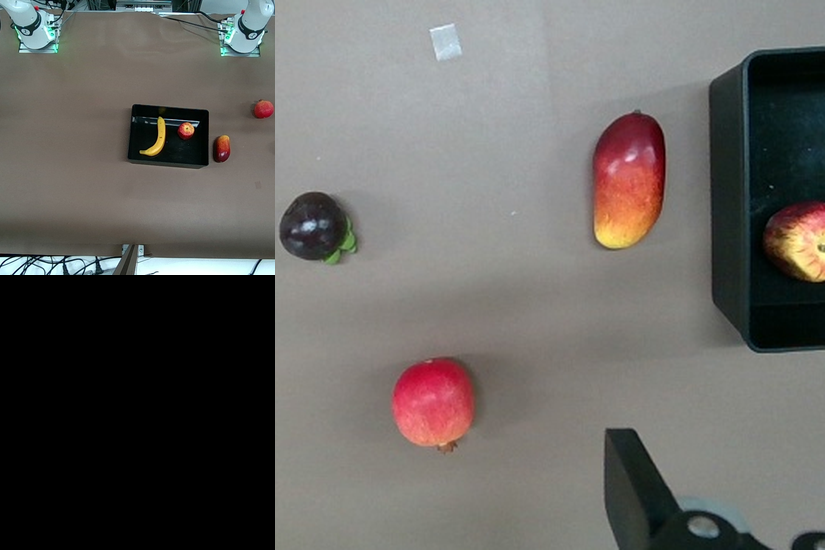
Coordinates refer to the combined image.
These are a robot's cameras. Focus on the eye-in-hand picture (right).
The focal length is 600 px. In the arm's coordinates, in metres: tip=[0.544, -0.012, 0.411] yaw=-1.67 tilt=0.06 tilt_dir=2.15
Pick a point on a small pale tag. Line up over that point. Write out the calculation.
Small pale tag: at (446, 42)
Spot straight below the gripper: (478, 228)
Error right in the picture ≈ -0.025 m
Error up in the picture ≈ 0.173 m
Picture right, in the arm's axes = (cos(yaw), sin(yaw)) = (cos(-1.67), sin(-1.67)) = (-0.099, -0.995)
Picture up, in the arm's axes = (-sin(yaw), cos(yaw)) = (0.995, -0.099)
Move = error right × picture right + error up × picture up = -0.025 × (-0.099, -0.995) + 0.173 × (0.995, -0.099) = (0.175, 0.008) m
Target = tip + move = (0.544, -0.012) + (0.175, 0.008) = (0.719, -0.004) m
Distance to move = √(0.175² + 0.008²) = 0.175 m
Already lined up (within 0.02 m)? 0.175 ≥ 0.02, so no
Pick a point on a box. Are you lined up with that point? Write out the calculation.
Box: at (728, 211)
Spot straight below the gripper: (478, 228)
Error right in the picture ≈ 0.217 m
Error up in the picture ≈ 0.018 m
Picture right, in the arm's axes = (cos(yaw), sin(yaw)) = (cos(-1.67), sin(-1.67)) = (-0.099, -0.995)
Picture up, in the arm's axes = (-sin(yaw), cos(yaw)) = (0.995, -0.099)
Move = error right × picture right + error up × picture up = 0.217 × (-0.099, -0.995) + 0.018 × (0.995, -0.099) = (-0.004, -0.218) m
Target = tip + move = (0.544, -0.012) + (-0.004, -0.218) = (0.540, -0.230) m
Distance to move = √((-0.004)² + (-0.218)²) = 0.218 m
Lined up (within 0.02 m)? 0.218 ≥ 0.02, so no
